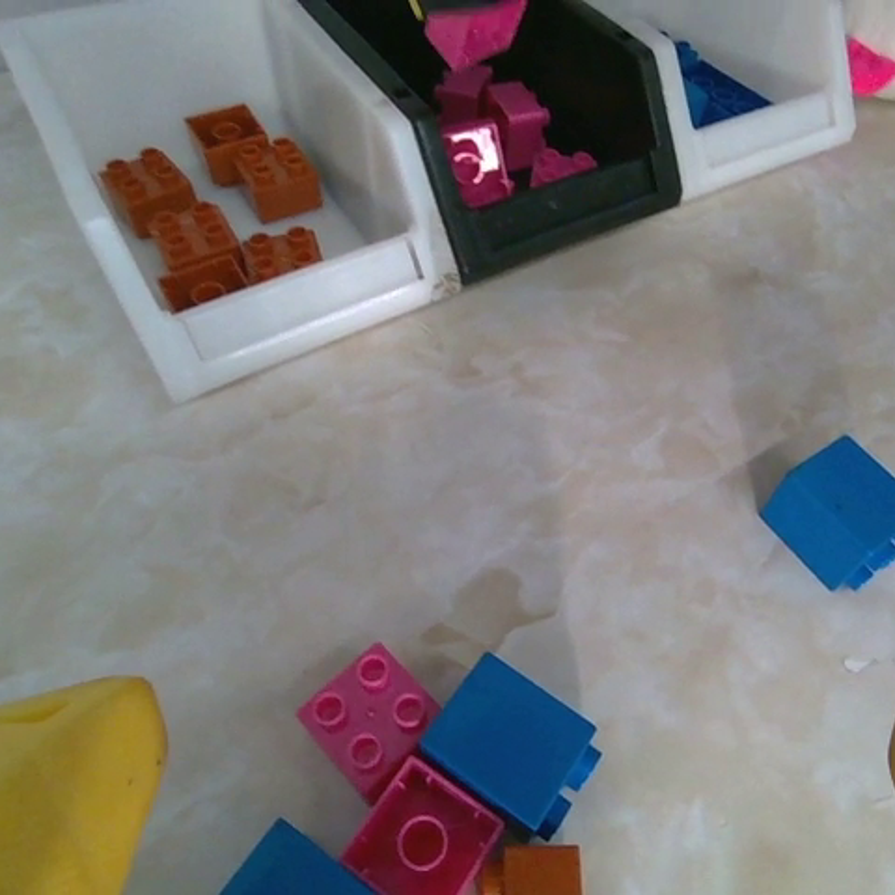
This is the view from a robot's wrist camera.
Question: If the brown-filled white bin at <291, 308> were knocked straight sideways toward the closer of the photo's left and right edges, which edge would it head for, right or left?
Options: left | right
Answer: left

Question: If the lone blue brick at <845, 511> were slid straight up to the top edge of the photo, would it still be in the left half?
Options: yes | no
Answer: no

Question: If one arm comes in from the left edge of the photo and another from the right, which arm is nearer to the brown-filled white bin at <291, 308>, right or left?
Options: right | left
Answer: left

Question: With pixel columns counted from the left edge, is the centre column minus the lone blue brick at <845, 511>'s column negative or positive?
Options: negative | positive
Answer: negative

